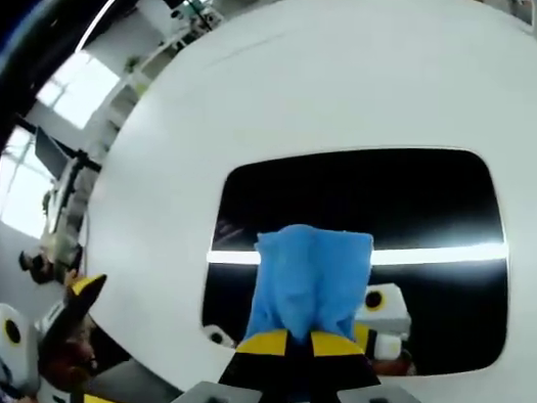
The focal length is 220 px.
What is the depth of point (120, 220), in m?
0.296
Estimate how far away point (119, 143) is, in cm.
48.1
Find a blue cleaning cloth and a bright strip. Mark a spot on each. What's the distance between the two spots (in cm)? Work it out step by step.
Blue cleaning cloth: at (313, 271), depth: about 11.3 cm
Bright strip: at (420, 256), depth: about 11.8 cm
Offset across the image: about 7.1 cm
Depth offset = 11.8 - 11.3 = 0.5 cm
Distance = sqrt(offset across the image^2 + depth offset^2) = sqrt(7.1^2 + 0.5^2) = 7.1 cm
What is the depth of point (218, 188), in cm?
20.9
